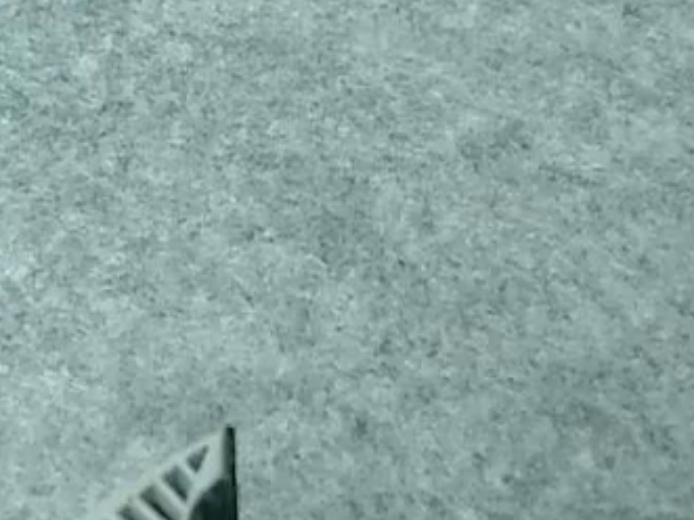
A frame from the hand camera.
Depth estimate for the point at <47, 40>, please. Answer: 234 millimeters.
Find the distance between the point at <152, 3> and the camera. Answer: 243 millimeters.
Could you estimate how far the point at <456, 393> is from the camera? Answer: 190 millimeters.
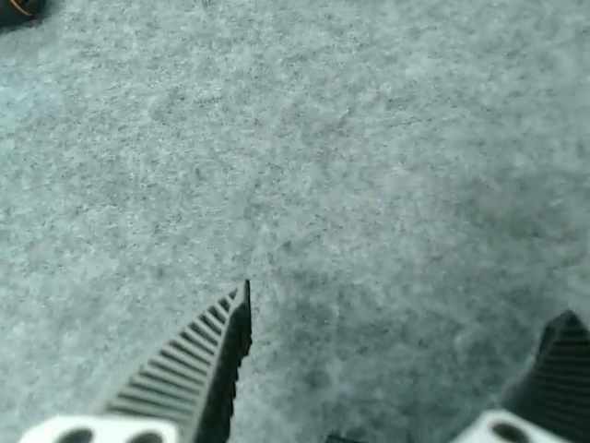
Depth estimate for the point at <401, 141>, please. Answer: 168 millimeters.
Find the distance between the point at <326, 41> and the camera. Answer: 191 millimeters.
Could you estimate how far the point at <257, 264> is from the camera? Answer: 160 millimeters.
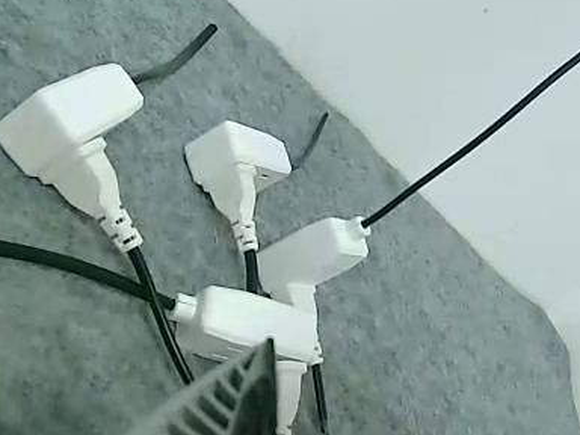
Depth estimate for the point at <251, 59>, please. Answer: 425 millimeters.
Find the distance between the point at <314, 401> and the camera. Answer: 299 millimeters.
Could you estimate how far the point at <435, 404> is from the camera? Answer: 383 millimeters.
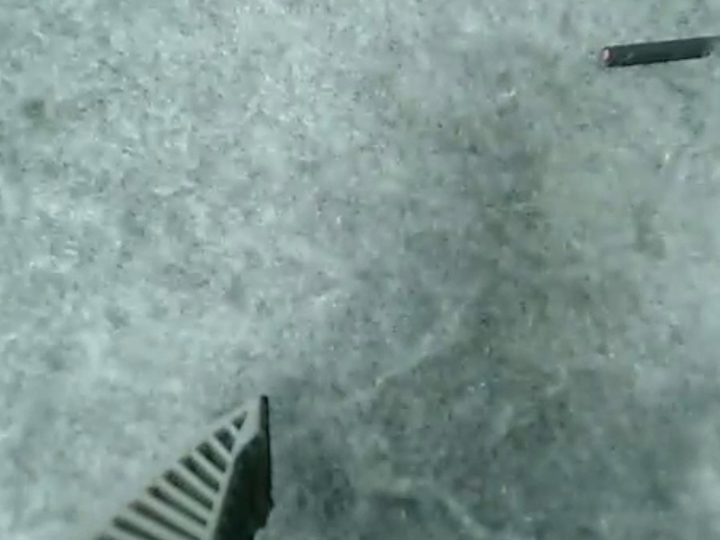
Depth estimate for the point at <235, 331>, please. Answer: 140 millimeters.
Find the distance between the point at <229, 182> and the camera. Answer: 147 millimeters.
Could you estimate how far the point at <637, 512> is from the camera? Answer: 144 millimeters.
